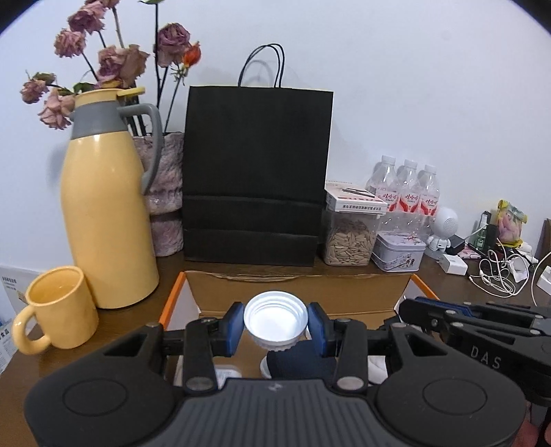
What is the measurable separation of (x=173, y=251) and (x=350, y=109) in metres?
0.480

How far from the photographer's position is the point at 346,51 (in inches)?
16.42

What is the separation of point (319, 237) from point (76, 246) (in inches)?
17.24

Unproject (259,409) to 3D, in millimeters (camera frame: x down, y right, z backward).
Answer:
(37, -4, -51)

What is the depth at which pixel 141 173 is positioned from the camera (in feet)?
1.014

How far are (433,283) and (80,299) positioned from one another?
61.3 cm

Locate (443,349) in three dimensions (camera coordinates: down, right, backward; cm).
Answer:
(3.5, 5.8, -6.9)

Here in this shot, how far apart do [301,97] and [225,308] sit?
1.155 ft

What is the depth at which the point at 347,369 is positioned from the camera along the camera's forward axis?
67 mm

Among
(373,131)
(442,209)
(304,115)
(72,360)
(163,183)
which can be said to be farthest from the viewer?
(442,209)

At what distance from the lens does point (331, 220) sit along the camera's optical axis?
0.461 meters

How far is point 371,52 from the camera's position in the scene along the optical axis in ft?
1.362

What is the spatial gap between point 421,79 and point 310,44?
0.279 metres

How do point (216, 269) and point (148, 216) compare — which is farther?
point (216, 269)

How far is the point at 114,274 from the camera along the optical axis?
306 millimetres

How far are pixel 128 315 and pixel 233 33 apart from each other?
56.7cm

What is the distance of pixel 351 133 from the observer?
0.503 meters

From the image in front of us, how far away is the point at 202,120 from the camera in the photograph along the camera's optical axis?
0.384 meters

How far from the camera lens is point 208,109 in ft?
1.241

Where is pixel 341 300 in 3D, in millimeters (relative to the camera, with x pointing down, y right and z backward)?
(73, 92, -348)

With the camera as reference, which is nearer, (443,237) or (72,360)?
(72,360)

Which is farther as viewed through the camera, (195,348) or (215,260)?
(215,260)

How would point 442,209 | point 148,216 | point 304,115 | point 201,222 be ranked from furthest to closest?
point 442,209 > point 201,222 > point 304,115 > point 148,216
